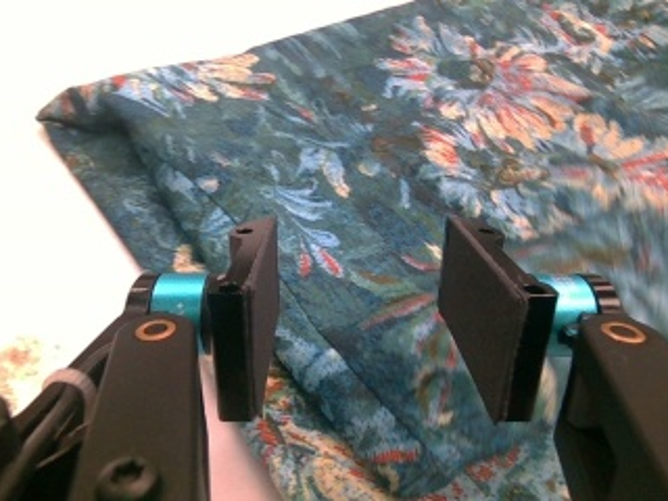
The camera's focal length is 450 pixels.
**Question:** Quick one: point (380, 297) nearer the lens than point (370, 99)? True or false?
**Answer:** true

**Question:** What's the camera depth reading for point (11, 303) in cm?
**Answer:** 14.7 centimeters

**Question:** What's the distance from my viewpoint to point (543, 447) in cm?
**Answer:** 13.8 centimeters

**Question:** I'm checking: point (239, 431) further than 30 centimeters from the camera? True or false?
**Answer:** false

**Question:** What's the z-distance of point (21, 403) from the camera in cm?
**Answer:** 12.6 centimeters

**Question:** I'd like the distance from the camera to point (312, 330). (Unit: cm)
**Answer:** 15.5 centimeters

